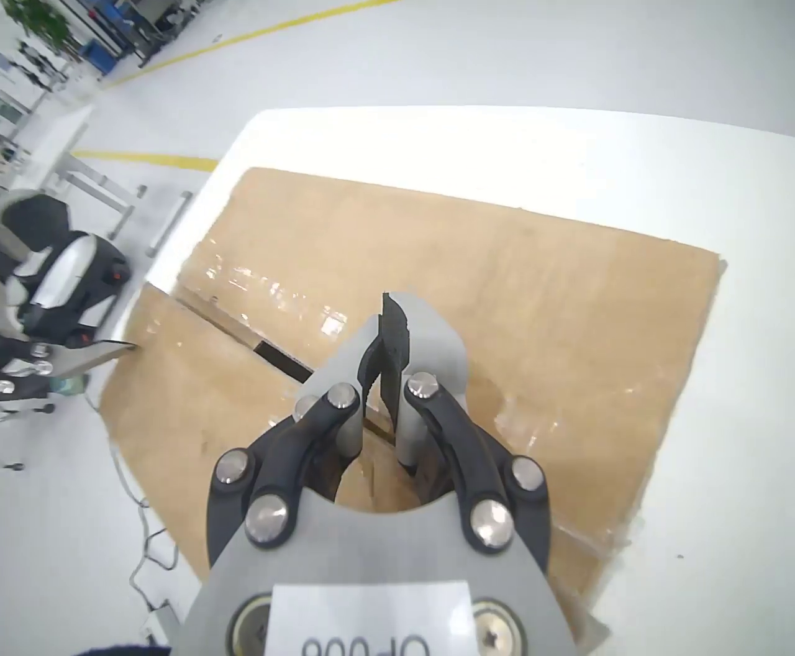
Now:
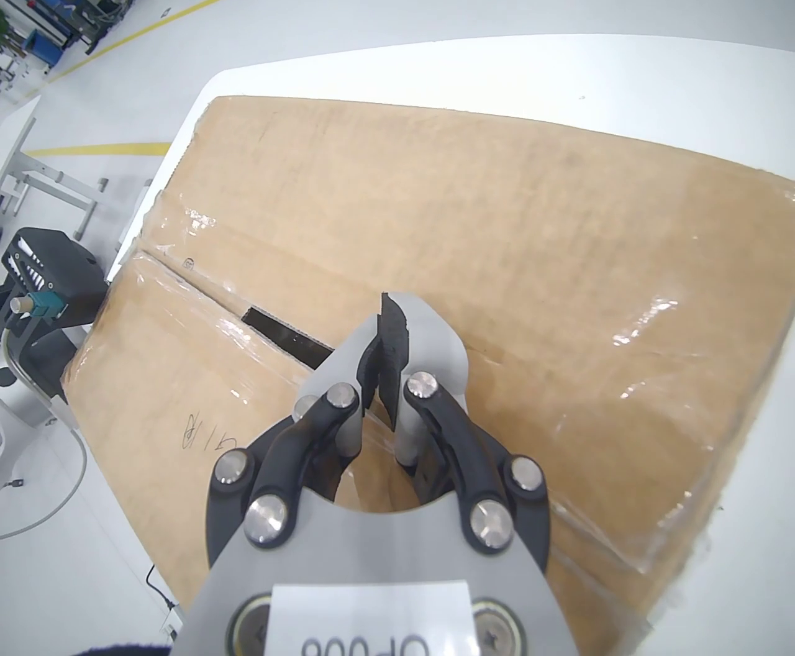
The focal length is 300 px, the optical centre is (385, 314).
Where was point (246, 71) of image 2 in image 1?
[289, 111]
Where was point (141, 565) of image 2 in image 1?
[128, 563]
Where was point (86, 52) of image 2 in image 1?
[138, 65]
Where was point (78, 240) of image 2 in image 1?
[111, 239]
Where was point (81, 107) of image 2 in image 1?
[129, 117]
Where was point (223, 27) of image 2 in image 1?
[270, 57]
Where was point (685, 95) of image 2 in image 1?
[679, 171]
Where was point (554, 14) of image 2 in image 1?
[578, 70]
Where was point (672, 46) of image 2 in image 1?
[671, 125]
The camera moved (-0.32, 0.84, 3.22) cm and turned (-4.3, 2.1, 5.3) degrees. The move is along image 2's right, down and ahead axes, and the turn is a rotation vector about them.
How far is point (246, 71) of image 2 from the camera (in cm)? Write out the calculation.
Same point in image 1: (289, 111)
Lens distortion: too large to triangulate
Depth ≈ 50.1 cm
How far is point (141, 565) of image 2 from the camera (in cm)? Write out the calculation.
Same point in image 1: (128, 563)
Lens distortion: too large to triangulate
Depth ≈ 108.1 cm
